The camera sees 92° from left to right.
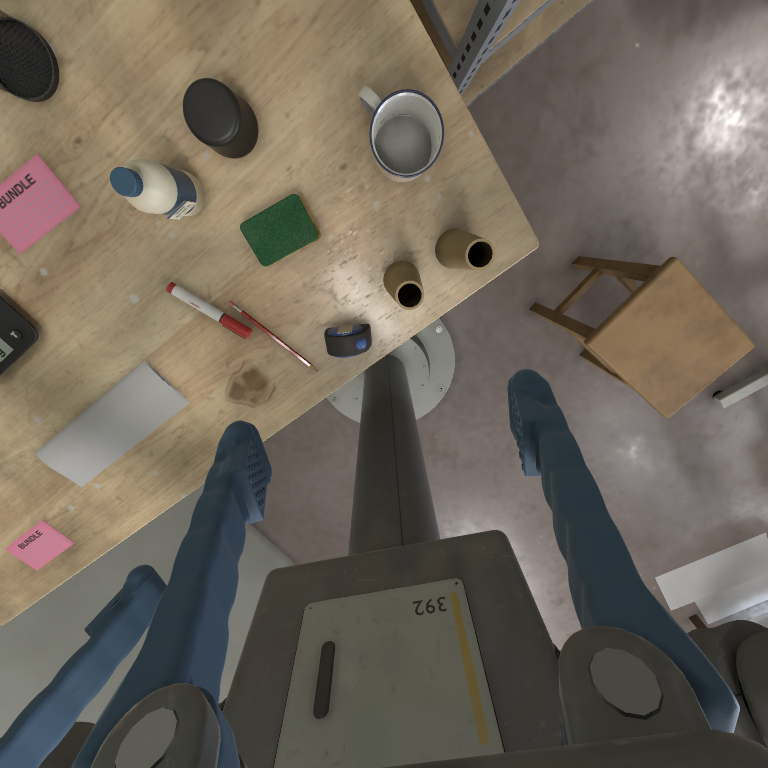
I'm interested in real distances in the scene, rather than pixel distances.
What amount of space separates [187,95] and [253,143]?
8.7cm

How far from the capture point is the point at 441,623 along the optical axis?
1.206 ft

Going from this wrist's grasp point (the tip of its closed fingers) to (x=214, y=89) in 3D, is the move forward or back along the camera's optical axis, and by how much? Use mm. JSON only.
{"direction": "forward", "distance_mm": 254}

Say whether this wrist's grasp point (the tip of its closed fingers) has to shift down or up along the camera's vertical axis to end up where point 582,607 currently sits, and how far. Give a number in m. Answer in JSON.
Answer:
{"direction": "down", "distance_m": 0.029}

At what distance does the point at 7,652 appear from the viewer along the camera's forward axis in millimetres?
881

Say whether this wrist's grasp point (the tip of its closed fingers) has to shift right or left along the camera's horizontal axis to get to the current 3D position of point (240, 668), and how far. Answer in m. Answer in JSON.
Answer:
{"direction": "left", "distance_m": 0.144}

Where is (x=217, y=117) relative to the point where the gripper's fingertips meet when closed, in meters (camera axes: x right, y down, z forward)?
(-0.198, -0.336, 0.264)

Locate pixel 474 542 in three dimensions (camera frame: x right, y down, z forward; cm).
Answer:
(11.0, 19.3, 45.0)

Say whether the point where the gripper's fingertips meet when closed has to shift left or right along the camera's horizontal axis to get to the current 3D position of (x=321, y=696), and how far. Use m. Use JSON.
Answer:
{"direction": "left", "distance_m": 0.056}

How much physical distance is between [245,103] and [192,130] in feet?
0.260

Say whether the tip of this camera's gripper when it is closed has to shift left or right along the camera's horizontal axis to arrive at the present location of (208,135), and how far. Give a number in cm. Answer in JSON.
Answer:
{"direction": "left", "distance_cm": 21.1}

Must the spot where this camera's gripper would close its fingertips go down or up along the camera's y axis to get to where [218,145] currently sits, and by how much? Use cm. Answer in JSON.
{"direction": "up", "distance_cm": 31.2}

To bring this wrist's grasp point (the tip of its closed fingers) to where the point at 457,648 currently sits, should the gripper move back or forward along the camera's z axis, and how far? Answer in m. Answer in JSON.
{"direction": "forward", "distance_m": 0.168}

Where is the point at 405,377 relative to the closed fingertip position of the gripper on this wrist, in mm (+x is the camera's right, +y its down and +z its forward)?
(69, -41, 1017)

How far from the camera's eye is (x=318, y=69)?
476 mm

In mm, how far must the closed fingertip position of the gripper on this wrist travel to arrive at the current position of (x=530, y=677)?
292

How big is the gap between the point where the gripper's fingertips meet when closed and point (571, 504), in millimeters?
95

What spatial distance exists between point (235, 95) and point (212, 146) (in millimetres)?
63

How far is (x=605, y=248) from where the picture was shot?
1.323m

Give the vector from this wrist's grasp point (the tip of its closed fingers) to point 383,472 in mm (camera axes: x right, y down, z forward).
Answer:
(-1, 140, 494)
